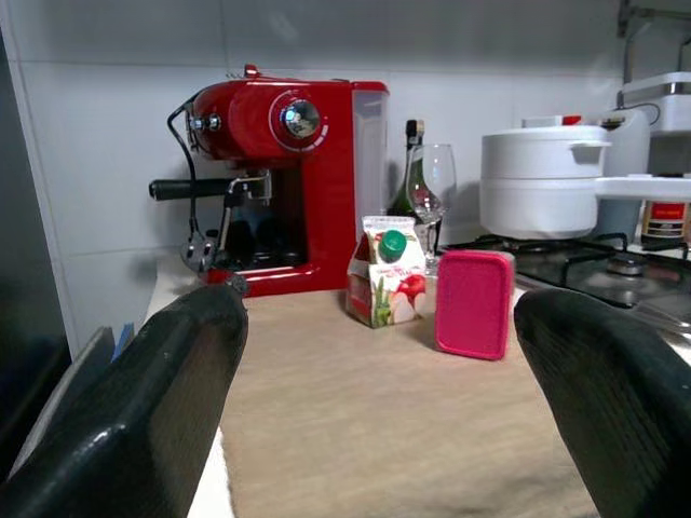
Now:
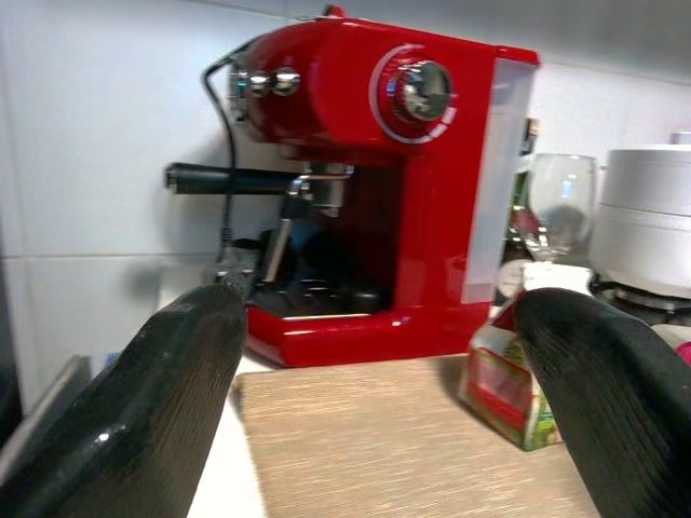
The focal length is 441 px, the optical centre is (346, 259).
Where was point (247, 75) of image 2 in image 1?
[193, 118]
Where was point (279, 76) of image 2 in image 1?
[210, 119]
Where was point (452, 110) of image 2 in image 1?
[326, 127]
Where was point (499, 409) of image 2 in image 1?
[361, 308]
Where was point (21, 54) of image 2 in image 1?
[45, 118]
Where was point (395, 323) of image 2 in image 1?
[311, 271]
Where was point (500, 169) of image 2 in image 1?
[370, 161]
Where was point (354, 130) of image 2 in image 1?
[262, 147]
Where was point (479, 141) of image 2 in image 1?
[350, 145]
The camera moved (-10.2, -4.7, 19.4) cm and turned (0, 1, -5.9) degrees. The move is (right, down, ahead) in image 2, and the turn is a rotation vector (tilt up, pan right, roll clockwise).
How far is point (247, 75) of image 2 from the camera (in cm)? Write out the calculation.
In image 1: (193, 118)
Lens distortion: small
Without the rotation = (193, 118) rotated by (0, -1, 5.9) degrees = (200, 102)
Shift in x = 200 - 247 = -47 px
Pixels from centre = 200 - 346 = -146 px
Depth = (focal length × move right - pixels from centre × move ahead) / shift = (441 × (-10.2) - (-146) × 19.4) / (-47) = (-4498.2 - (-2832.4)) / (-47) = -1665.8 / (-47) = 35.4 cm
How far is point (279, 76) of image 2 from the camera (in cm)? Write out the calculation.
In image 1: (210, 119)
Lens distortion: small
Without the rotation = (210, 119) rotated by (0, -1, 5.9) degrees = (217, 105)
Shift in x = 217 - 279 = -62 px
Pixels from centre = 217 - 346 = -129 px
Depth = (focal length × move right - pixels from centre × move ahead) / shift = (441 × (-10.2) - (-129) × 19.4) / (-62) = (-4498.2 - (-2502.6)) / (-62) = -1995.6 / (-62) = 32.2 cm
